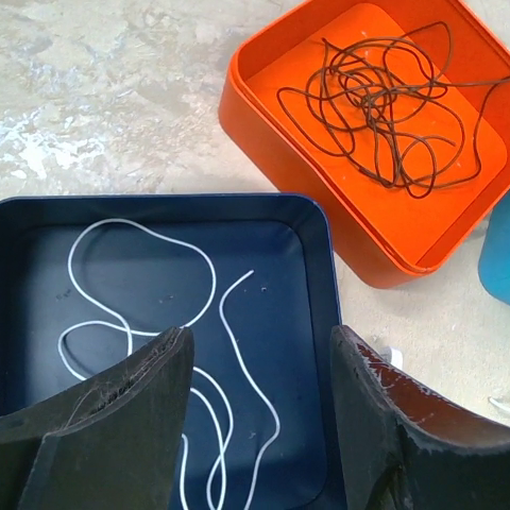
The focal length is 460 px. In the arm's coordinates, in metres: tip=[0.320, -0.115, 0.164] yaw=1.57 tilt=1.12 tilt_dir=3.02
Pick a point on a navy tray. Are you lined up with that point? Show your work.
Navy tray: at (259, 233)
Going straight down, the gripper lands at: (211, 362)
Error right in the image ~ 0.029 m
Error up in the image ~ 0.087 m
Image right, in the arm's axes = (cos(yaw), sin(yaw)) = (cos(1.57), sin(1.57)) = (0.001, 1.000)
Image up, in the arm's axes = (-sin(yaw), cos(yaw)) = (-1.000, 0.001)
Move = error right * image right + error up * image up = 0.029 * (0.001, 1.000) + 0.087 * (-1.000, 0.001) = (-0.087, 0.029) m
Target = tip + move = (0.320, -0.115) + (-0.087, 0.029) = (0.233, -0.086) m
Distance to move = sqrt((-0.087)**2 + 0.029**2) = 0.092 m
Lined up (within 0.02 m)? 0.092 >= 0.02, so no
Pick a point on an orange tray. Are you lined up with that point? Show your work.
Orange tray: at (375, 244)
Going straight down, the gripper lands at: (211, 362)
Error right in the image ~ 0.092 m
Error up in the image ~ 0.070 m
Image right, in the arm's axes = (cos(yaw), sin(yaw)) = (cos(1.57), sin(1.57)) = (0.001, 1.000)
Image up, in the arm's axes = (-sin(yaw), cos(yaw)) = (-1.000, 0.001)
Move = error right * image right + error up * image up = 0.092 * (0.001, 1.000) + 0.070 * (-1.000, 0.001) = (-0.070, 0.092) m
Target = tip + move = (0.320, -0.115) + (-0.070, 0.092) = (0.250, -0.023) m
Distance to move = sqrt((-0.070)**2 + 0.092**2) = 0.116 m
Lined up (within 0.02 m)? 0.116 >= 0.02, so no
